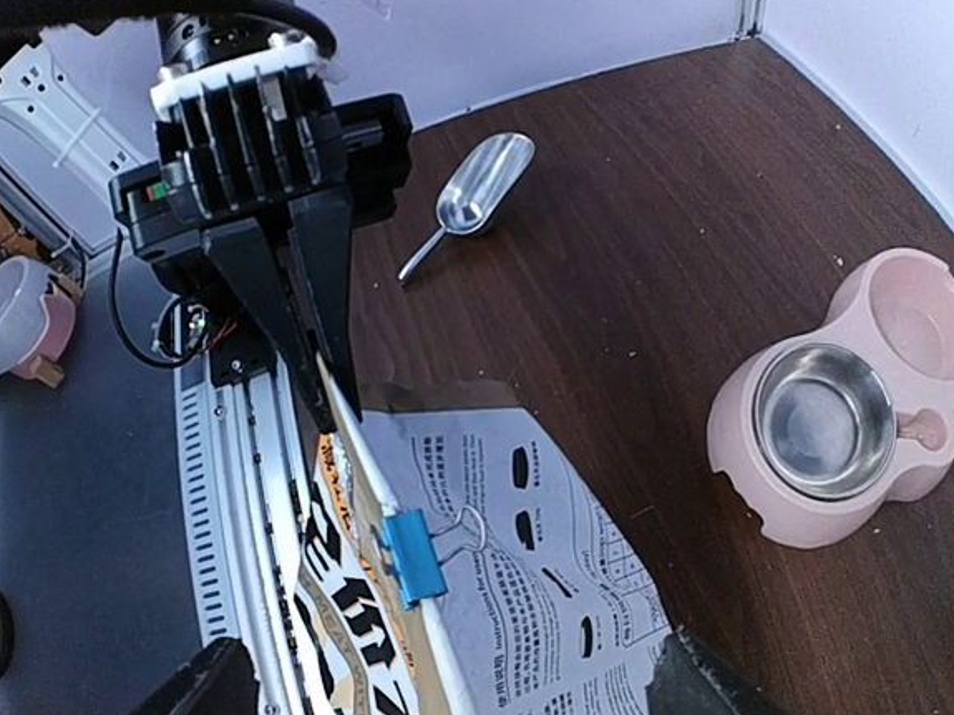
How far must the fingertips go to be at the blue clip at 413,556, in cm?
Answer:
around 5.5 centimetres
